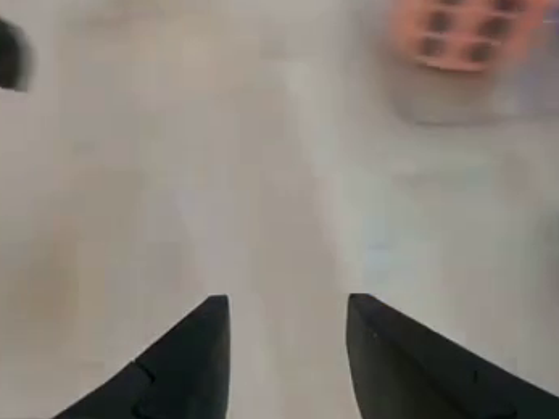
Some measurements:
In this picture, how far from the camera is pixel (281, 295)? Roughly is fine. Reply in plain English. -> The depth of pixel (281, 295) is 26 cm.
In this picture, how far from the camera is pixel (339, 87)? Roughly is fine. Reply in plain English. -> The depth of pixel (339, 87) is 32 cm.
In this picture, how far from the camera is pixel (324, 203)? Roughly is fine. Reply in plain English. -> The depth of pixel (324, 203) is 28 cm.
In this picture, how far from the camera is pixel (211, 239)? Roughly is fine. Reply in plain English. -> The depth of pixel (211, 239) is 27 cm.
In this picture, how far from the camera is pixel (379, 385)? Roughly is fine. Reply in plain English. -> The depth of pixel (379, 385) is 9 cm.
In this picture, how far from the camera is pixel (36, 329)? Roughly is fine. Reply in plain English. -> The depth of pixel (36, 329) is 24 cm.
